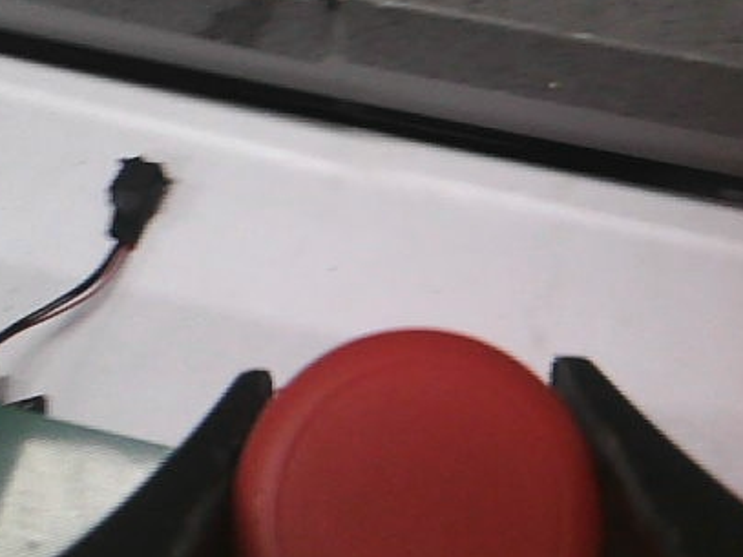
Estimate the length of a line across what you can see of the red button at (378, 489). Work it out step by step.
Real size ≈ 3.4 cm
Opposite edges: (236, 489), (596, 489)
Size in the image = 596 - 236 = 360 px
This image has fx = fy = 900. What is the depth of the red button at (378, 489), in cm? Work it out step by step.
Depth = focal length × real size / size in the image = 900 × 3.4 / 360 = 8.5 cm
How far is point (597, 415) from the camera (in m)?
0.094
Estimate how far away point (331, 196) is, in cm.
40.8
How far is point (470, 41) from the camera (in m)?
0.345
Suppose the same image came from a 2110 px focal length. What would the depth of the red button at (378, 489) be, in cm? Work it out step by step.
Depth = focal length × real size / size in the image = 2110 × 3.4 / 360 = 19.9 cm
